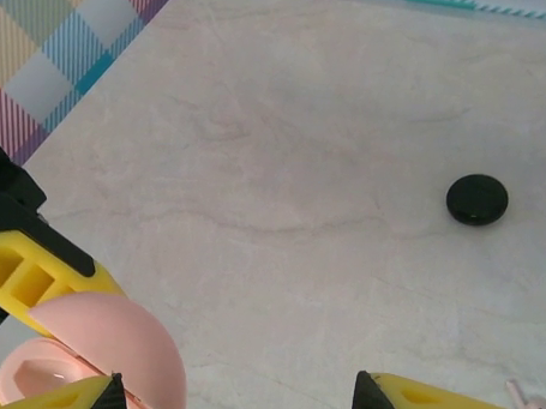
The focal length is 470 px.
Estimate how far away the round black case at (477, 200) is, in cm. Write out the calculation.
Real size ≈ 4.8 cm
Edge pixels: (477, 174), (477, 226)
Size in the image = 226 - 174 = 52 px
Depth = focal length · real size / size in the image = 470 · 4.8 / 52 = 43.4 cm
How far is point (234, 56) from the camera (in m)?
0.658
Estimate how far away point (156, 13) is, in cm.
86.6
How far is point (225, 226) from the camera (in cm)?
52.3
